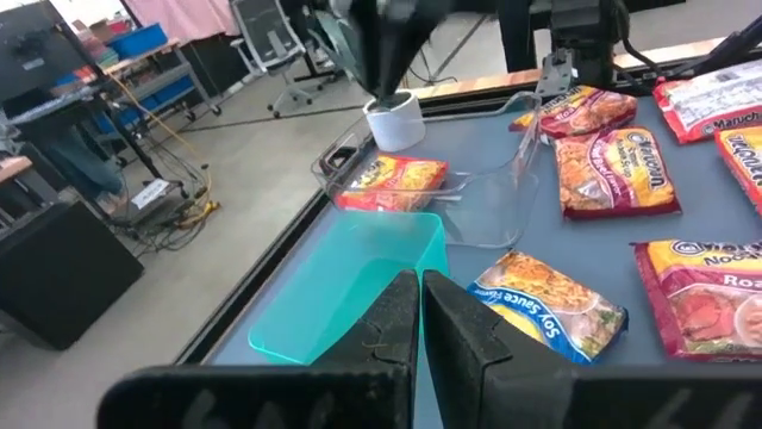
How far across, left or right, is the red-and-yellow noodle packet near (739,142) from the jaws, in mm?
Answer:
342 mm right
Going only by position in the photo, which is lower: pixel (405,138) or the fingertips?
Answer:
the fingertips
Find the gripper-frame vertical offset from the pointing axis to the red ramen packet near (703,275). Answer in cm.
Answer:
7.7 cm down
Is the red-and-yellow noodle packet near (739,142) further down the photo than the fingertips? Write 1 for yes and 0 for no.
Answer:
0
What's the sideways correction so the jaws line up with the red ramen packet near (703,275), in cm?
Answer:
21.9 cm right
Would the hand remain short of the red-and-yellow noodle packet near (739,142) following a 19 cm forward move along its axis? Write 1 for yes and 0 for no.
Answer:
1
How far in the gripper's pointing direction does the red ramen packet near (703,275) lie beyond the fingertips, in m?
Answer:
0.148 m
